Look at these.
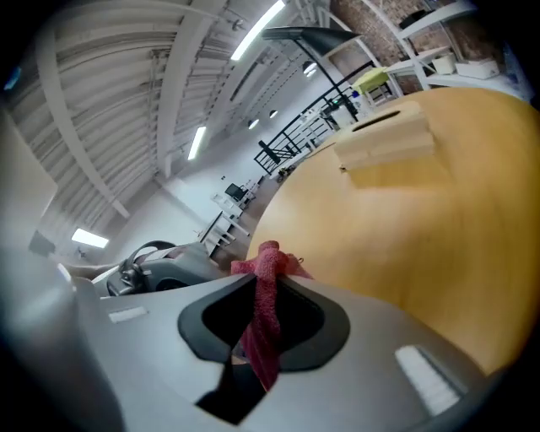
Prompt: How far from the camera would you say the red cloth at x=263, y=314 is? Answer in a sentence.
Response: The red cloth at x=263, y=314 sits about 0.08 m away.

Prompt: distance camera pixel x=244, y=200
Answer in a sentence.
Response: It's roughly 4.12 m from the lens.

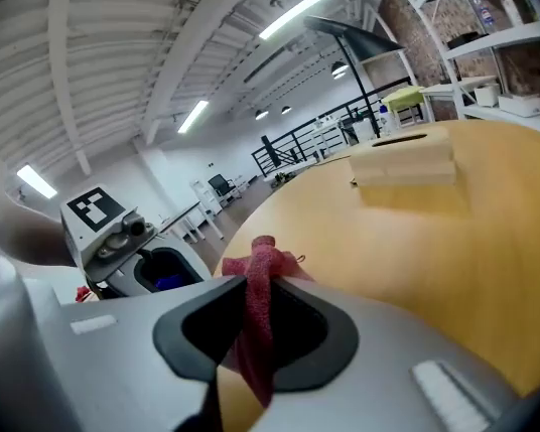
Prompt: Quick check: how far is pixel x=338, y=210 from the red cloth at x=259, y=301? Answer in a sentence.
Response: The distance is about 0.30 m.

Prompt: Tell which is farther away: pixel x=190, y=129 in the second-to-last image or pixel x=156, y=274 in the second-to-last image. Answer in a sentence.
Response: Pixel x=190, y=129 in the second-to-last image is more distant.

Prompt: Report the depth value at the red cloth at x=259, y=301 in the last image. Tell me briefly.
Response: Somewhere near 0.09 m.

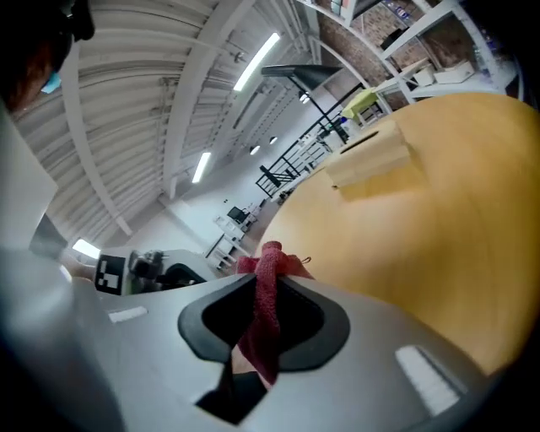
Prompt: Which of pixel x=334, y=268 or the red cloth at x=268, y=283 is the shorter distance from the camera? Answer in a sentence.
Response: It looks like the red cloth at x=268, y=283 is nearer.

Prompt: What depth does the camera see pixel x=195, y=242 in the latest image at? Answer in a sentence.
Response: It's about 3.27 m away.

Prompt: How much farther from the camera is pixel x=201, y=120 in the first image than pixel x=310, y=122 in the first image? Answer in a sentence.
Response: Pixel x=201, y=120 in the first image is farther by 0.74 m.

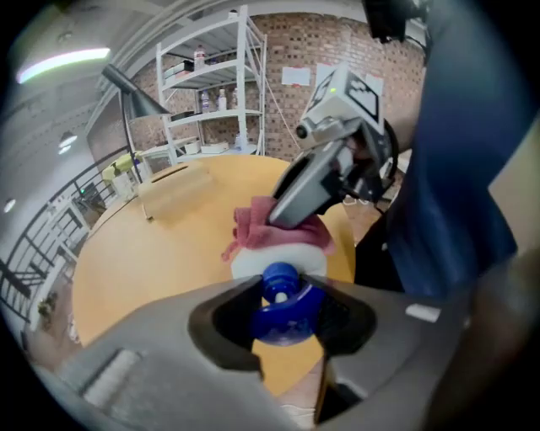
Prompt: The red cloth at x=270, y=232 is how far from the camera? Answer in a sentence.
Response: Its depth is about 0.11 m.

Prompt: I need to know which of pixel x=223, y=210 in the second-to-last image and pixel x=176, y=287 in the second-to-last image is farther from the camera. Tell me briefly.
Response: Pixel x=223, y=210 in the second-to-last image.

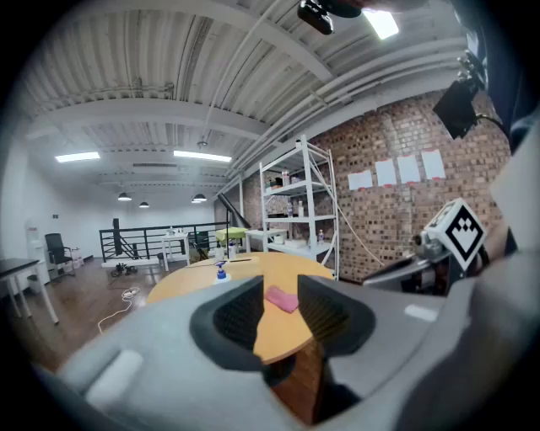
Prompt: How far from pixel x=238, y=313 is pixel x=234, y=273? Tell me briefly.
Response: About 0.67 m apart.

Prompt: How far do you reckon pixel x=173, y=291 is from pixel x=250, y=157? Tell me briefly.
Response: Close to 3.01 m.

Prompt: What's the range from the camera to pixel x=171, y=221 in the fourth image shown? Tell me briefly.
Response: 0.28 m, roughly.

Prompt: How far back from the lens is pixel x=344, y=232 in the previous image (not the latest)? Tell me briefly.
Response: 0.26 m or so.

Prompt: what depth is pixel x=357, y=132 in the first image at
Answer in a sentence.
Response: It's roughly 0.24 m from the lens.

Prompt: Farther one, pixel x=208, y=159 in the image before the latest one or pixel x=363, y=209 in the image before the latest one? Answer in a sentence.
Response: That would be pixel x=363, y=209 in the image before the latest one.

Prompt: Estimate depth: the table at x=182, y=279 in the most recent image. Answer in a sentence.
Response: The depth is 0.59 m.

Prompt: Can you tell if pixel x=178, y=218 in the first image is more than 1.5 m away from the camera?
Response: Yep

